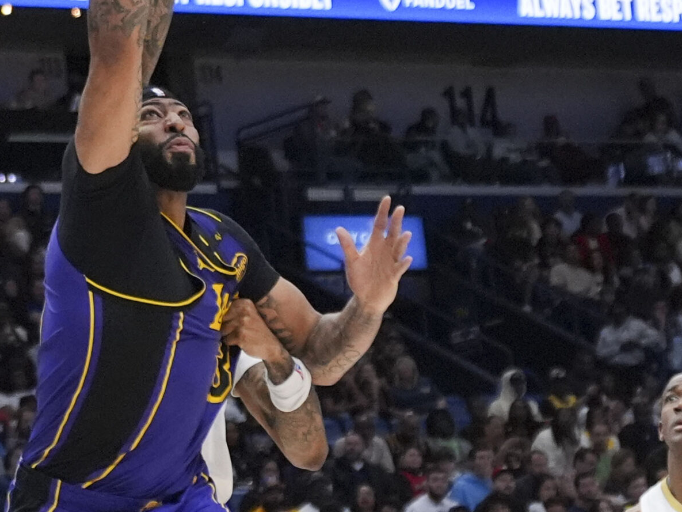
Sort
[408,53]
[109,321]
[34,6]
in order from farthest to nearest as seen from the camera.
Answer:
[408,53]
[34,6]
[109,321]

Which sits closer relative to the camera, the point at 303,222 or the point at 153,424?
the point at 153,424

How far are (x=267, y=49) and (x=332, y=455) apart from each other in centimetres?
903

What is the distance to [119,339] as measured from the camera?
14.5ft

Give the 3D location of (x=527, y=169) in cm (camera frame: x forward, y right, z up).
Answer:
(2105, 185, 86)

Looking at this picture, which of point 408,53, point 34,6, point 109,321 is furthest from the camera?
point 408,53

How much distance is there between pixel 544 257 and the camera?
19406 mm

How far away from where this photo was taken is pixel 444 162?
20.5 metres

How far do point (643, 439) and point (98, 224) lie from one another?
1132cm

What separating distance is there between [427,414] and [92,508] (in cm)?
1156

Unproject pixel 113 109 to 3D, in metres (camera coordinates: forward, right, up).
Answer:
(4.20, -0.46, 0.29)

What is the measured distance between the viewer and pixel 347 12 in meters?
19.6

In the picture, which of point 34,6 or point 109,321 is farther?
point 34,6

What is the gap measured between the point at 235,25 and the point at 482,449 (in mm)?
7381

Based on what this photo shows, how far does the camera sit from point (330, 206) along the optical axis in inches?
761

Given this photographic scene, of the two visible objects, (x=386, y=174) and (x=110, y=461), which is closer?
(x=110, y=461)

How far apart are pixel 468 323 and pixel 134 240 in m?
14.6

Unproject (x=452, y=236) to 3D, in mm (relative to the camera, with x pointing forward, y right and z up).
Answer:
(19986, 1049, 186)

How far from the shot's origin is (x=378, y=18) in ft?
65.1

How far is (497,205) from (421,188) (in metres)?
0.90

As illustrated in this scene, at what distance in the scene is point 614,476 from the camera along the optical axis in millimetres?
14192

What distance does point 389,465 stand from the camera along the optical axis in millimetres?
13975

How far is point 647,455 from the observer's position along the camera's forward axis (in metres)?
15.0
